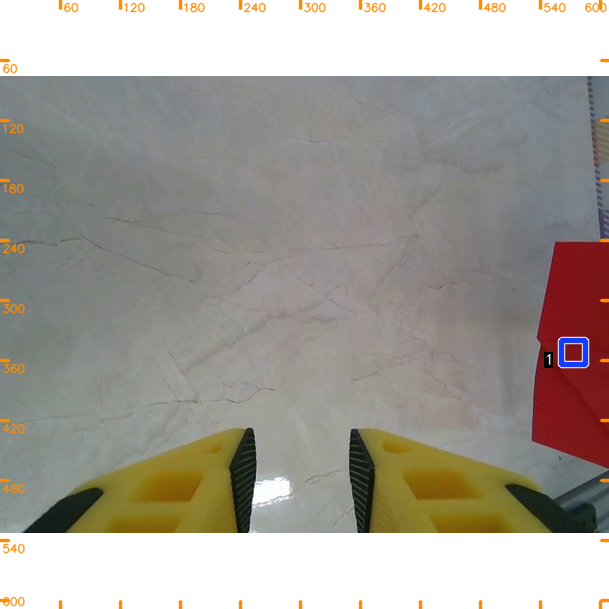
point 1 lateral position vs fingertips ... right: 24.0 cm
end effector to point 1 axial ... 20.5 cm
